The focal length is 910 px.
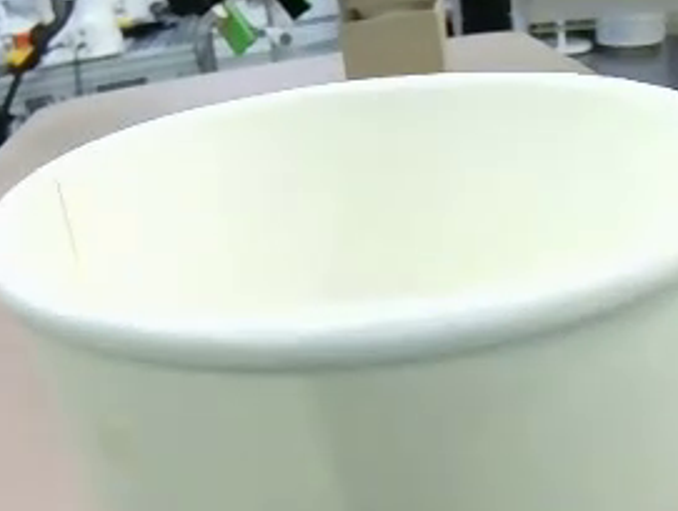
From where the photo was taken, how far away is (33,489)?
337 millimetres

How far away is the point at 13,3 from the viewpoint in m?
3.199

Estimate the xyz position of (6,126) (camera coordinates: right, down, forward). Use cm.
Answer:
(-88.8, -34.4, 231.8)

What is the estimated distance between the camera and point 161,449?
7.2 cm

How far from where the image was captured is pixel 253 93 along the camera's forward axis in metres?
0.959

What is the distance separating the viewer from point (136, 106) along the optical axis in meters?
0.980

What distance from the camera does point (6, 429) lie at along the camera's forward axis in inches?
14.99

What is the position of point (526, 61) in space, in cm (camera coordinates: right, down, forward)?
(19.6, -20.4, 93.3)

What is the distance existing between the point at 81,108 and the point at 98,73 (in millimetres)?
1318

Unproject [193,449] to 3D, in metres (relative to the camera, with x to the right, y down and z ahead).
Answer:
(-0.011, 0.015, 0.070)

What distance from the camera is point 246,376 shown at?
0.211ft

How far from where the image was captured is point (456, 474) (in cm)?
6.7

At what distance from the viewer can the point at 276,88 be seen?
0.962 m
